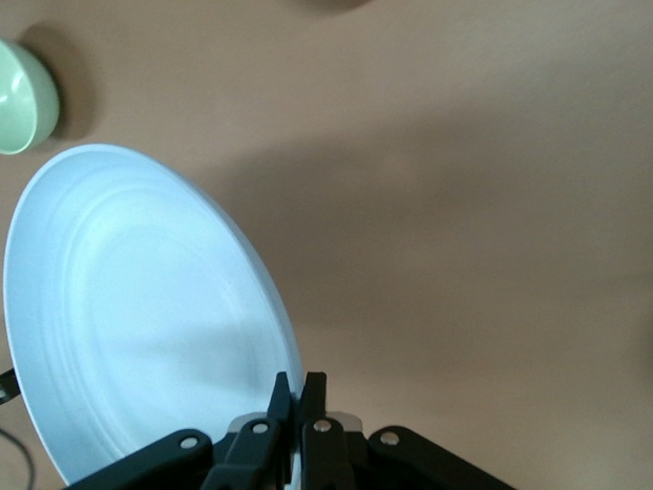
how far past the spot at pixel <357, 126> is the spot at pixel <113, 54>, depth-wise
(Unit: m) Answer in JSON.
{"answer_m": 0.063}
How far does the blue plate @ <137, 307> lie from the point of view of this shot (m)? Answer in JSON.
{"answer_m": 0.207}
Which object has the greater depth, the spot at pixel <186, 346> or the spot at pixel <617, 382>? Answer in JSON.
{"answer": "spot at pixel <617, 382>"}
Distance from camera: which is greater, the spot at pixel <633, 38> or the spot at pixel <462, 419>? Answer in JSON.
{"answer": "spot at pixel <462, 419>"}
